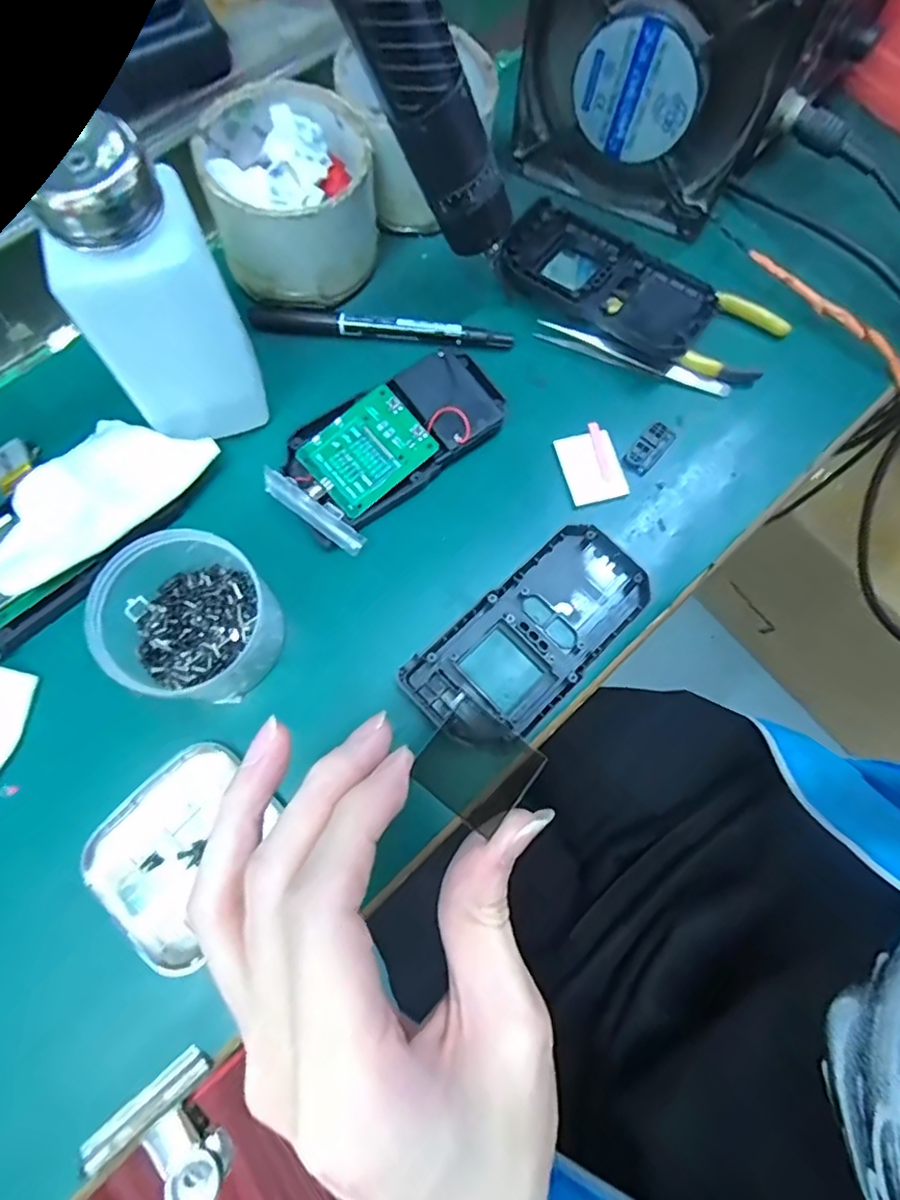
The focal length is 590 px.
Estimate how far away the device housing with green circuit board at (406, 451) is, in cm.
28.8
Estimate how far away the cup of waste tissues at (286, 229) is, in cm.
29.6
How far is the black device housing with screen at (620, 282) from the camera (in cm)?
31.7
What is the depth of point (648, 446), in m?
0.30
